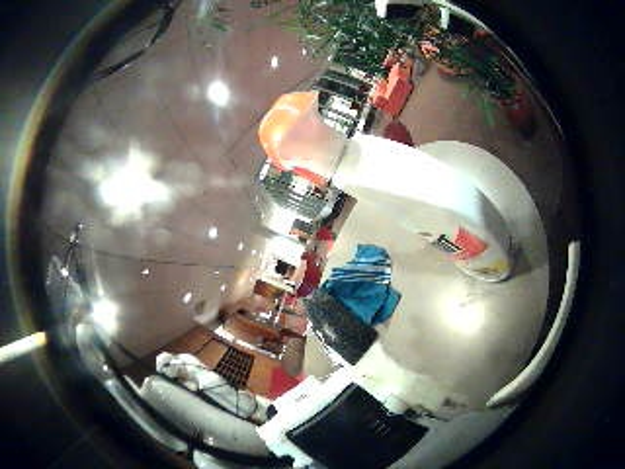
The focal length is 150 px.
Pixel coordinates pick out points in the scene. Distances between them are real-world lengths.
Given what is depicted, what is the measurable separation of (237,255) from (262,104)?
4325 millimetres

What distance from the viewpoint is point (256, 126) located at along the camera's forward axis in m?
2.914

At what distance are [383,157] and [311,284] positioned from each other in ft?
5.752

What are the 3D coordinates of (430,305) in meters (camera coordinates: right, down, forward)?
(0.188, 0.117, 0.177)

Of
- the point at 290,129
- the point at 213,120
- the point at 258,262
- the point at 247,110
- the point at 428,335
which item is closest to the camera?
the point at 290,129

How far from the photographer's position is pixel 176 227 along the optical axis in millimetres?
1980

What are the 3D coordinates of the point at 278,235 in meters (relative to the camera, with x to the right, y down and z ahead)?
(-1.241, 0.162, 5.606)

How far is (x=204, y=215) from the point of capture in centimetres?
260.4

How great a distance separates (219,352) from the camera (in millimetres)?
2812

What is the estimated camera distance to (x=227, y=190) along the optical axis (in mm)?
3040

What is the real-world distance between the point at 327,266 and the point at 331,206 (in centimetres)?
345.4

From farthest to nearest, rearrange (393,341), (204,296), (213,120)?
(204,296) > (213,120) > (393,341)

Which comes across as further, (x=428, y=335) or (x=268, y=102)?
(x=268, y=102)

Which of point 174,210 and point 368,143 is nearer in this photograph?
point 368,143

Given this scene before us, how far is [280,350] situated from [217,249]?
359.6 cm

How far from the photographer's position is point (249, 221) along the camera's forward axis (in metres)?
4.519

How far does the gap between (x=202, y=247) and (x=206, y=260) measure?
46.6cm

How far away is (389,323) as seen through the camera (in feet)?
0.803

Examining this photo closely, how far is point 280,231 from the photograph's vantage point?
574.3 centimetres

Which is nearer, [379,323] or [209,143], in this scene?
[379,323]

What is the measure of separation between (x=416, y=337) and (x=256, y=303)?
6.312 metres

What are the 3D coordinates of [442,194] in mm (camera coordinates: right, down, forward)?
(66, -18, 58)

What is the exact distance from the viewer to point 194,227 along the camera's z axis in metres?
2.427
